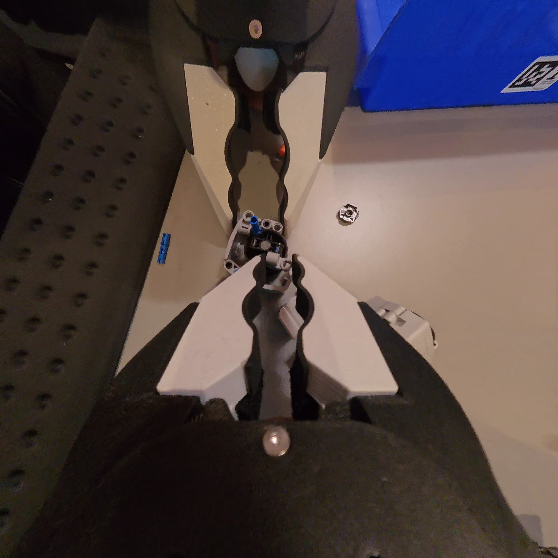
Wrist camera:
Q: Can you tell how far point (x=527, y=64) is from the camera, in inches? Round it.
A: 7 inches
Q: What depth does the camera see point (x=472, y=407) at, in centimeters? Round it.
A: 18 centimeters
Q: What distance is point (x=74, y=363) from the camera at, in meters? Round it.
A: 0.15 meters
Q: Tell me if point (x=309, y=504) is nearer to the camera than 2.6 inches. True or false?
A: True
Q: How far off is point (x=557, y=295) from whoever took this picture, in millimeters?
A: 191 millimeters
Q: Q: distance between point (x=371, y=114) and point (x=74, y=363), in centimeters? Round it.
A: 30 centimeters
